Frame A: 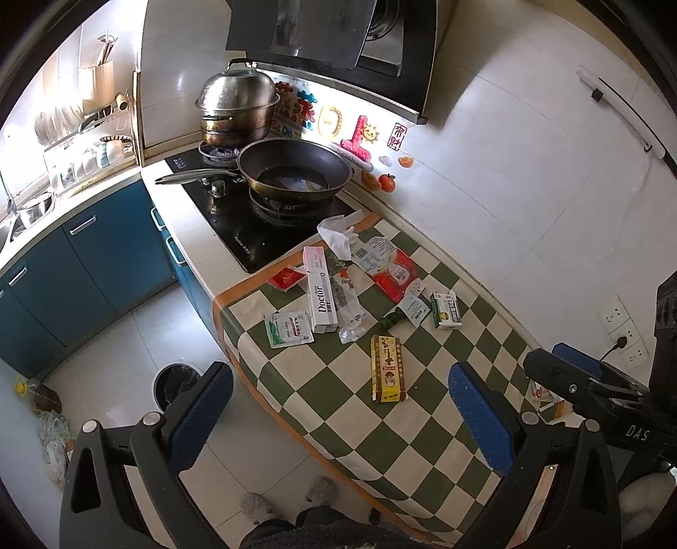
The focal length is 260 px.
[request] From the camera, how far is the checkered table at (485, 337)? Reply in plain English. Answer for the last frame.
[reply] 61.1 cm.
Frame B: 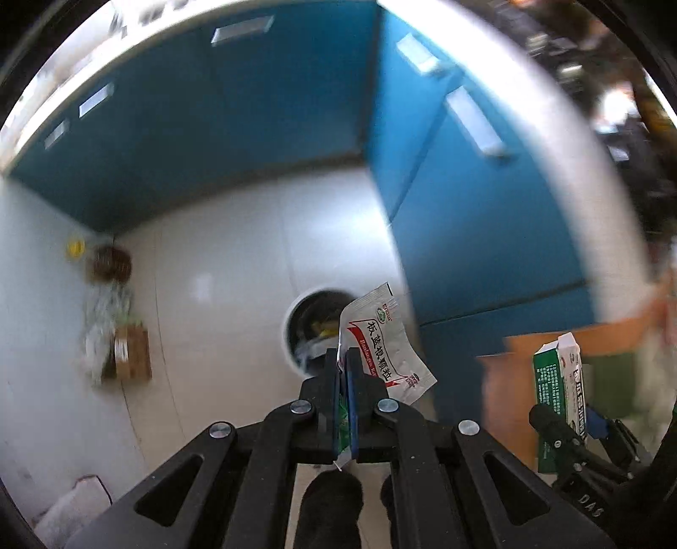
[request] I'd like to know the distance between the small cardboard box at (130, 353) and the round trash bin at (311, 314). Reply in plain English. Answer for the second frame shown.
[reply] That's roughly 71.5 cm.
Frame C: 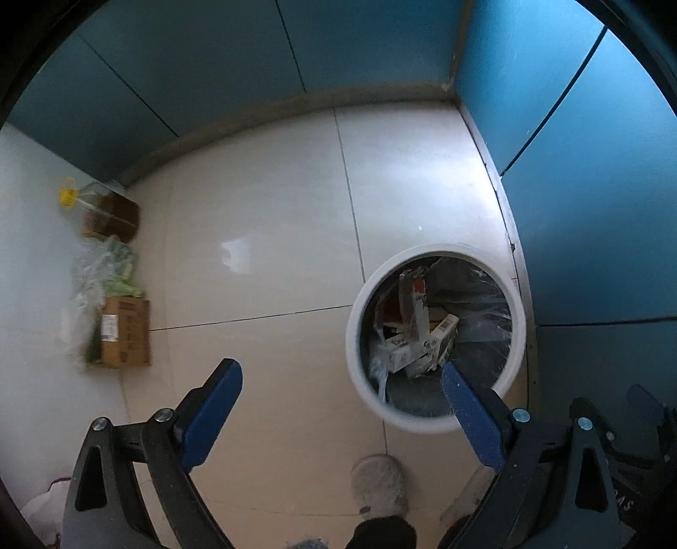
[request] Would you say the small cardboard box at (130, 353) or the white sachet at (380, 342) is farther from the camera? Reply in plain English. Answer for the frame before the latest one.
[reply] The small cardboard box lies farther out.
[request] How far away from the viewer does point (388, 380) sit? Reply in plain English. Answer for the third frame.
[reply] Roughly 36.2 cm from the viewpoint.
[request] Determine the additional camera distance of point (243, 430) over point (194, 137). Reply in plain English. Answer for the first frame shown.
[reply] Looks like 13.8 cm.
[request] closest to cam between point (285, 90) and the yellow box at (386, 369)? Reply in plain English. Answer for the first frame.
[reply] That's the yellow box at (386, 369).
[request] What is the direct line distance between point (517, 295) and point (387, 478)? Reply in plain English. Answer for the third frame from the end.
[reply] Close to 58.0 cm.
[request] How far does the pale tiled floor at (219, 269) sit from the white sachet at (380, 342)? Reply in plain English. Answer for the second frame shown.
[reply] I'd say 91.5 cm.
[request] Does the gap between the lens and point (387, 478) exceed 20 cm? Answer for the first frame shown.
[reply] yes
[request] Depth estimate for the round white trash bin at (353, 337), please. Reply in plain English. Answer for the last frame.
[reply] The camera is 31.8 cm from the round white trash bin at (353, 337).
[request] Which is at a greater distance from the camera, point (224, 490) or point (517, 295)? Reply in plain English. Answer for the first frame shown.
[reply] Point (224, 490) is the more distant one.
